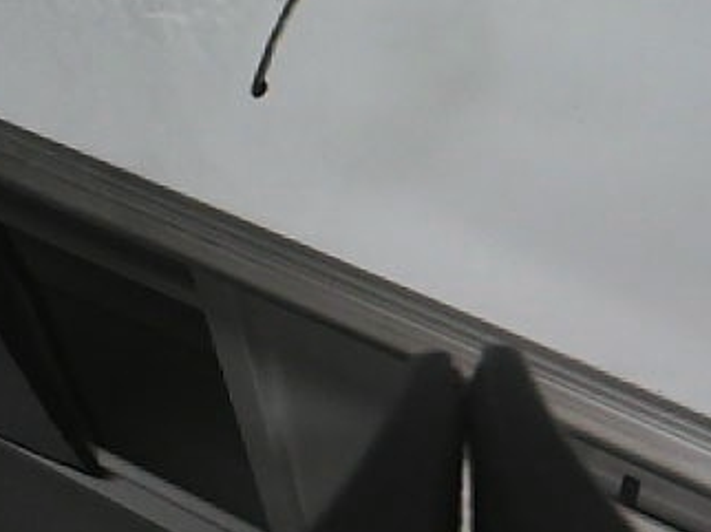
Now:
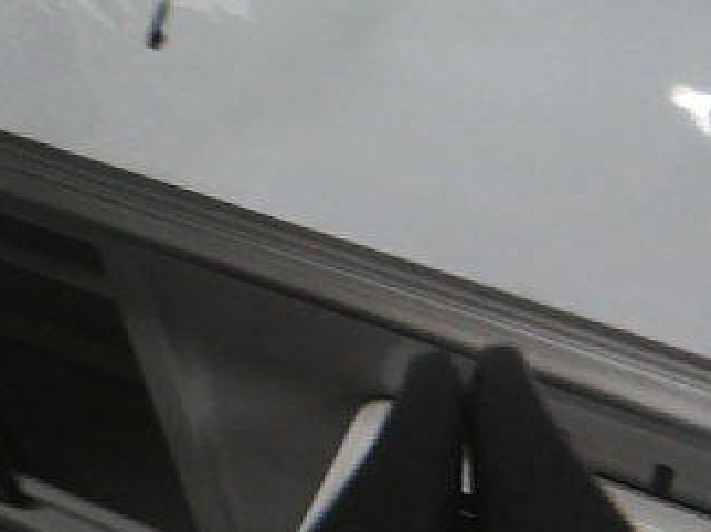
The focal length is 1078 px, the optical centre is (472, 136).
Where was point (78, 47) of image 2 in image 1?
[179, 88]
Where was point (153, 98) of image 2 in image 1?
[249, 144]
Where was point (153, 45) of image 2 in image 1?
[256, 93]
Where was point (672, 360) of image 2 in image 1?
out of view
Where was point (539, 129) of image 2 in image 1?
[631, 208]
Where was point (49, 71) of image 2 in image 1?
[151, 109]
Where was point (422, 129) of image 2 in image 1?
[513, 197]
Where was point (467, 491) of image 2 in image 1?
on the gripper
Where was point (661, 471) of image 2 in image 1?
out of view
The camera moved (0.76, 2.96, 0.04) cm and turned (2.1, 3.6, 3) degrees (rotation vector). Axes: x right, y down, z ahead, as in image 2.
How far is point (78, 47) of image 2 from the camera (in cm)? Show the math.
Match in image 1: (179, 88)
Lens distortion: small
With the camera's turn undone = (179, 88) rotated by (-2.1, -3.6, -3) degrees = (104, 144)
Shift in y = 144 - 47 = 97 px
Pixels from centre = 144 - 136 = 8 px
Depth = (focal length × move down - pixels from centre × move ahead) / shift = (1078 × 2.96 - 8 × 0.04) / 97 = (3190.88 - 0.32) / 97 = 3190.56 / 97 = 32.9 cm
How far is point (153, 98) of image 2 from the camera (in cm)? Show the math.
Match in image 1: (249, 144)
Lens distortion: small
With the camera's turn undone = (249, 144) rotated by (-2.1, -3.6, -3) degrees = (179, 198)
Shift in y = 198 - 98 = 100 px
Pixels from centre = 198 - 136 = 62 px
Depth = (focal length × move down - pixels from centre × move ahead) / shift = (1078 × 2.96 - 62 × 0.04) / 100 = (3190.88 - 2.48) / 100 = 3188.4 / 100 = 31.9 cm
